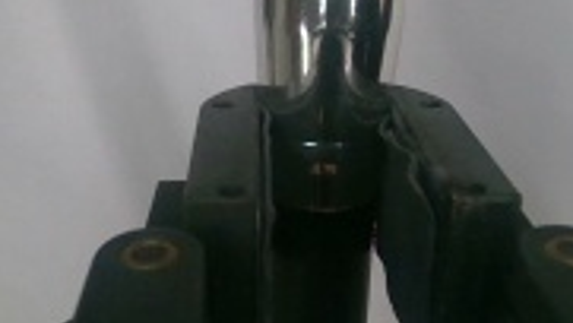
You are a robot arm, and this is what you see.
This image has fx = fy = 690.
Give the 3D distance separating the spot at pixel [508, 106] and the spot at pixel [39, 52]. Use cm.
=> They're about 13.8 cm apart.
Verify: the spot at pixel [561, 1] has smaller depth from the camera than the spot at pixel [425, 321].
=> No.
the depth at the spot at pixel [508, 106] in cm?
=> Roughly 19.8 cm.
Tell me whether the spot at pixel [406, 125] is closer to the camera than the spot at pixel [558, 140].
=> Yes.
